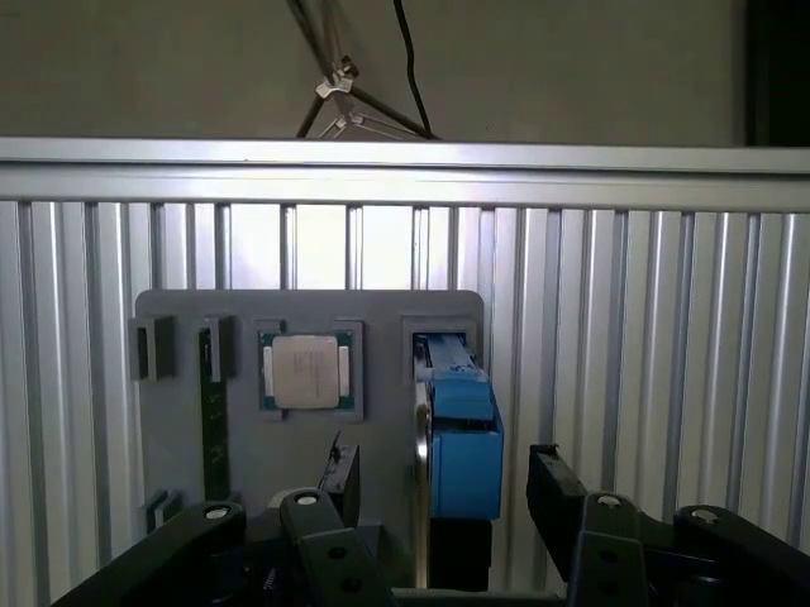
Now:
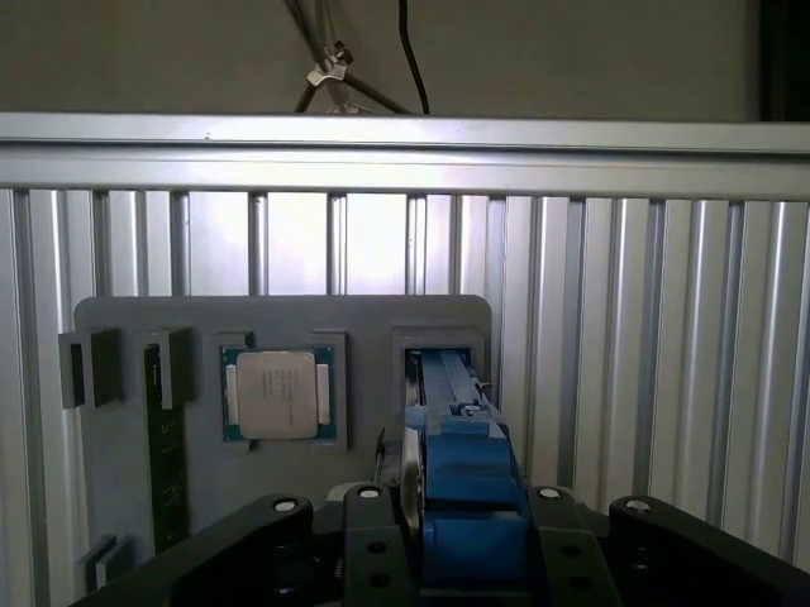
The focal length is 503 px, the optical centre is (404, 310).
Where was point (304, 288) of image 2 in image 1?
[326, 284]
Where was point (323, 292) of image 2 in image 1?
[342, 287]
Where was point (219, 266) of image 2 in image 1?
[255, 264]
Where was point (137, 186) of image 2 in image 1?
[188, 200]
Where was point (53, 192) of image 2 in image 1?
[117, 204]
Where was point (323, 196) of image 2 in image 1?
[342, 207]
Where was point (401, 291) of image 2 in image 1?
[408, 286]
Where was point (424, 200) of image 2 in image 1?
[427, 211]
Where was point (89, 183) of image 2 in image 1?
[149, 198]
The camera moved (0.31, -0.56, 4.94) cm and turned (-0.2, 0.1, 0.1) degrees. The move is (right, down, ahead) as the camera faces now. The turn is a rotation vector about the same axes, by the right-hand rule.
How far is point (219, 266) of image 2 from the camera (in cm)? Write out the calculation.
Same point in image 1: (255, 264)
Lens distortion: small
Corrected for the turn = (255, 264) rotated by (0.2, -0.1, -0.1) degrees = (254, 262)
Shift in x = 254 - 219 = 35 px
Pixels from centre = 254 - 404 = -150 px
Depth = (focal length × move right - pixels from centre × move ahead) / shift = (503 × 0.31 - (-150) × 4.94) / 35 = (155.93 - (-741)) / 35 = 896.93 / 35 = 25.6 cm
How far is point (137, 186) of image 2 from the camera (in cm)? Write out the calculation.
Same point in image 1: (188, 200)
Lens distortion: small
Corrected for the turn = (188, 200) rotated by (0.2, -0.1, -0.1) degrees = (187, 198)
Shift in x = 187 - 137 = 50 px
Pixels from centre = 187 - 404 = -217 px
Depth = (focal length × move right - pixels from centre × move ahead) / shift = (503 × 0.31 - (-217) × 4.94) / 50 = (155.93 - (-1071.98)) / 50 = 1227.91 / 50 = 24.6 cm
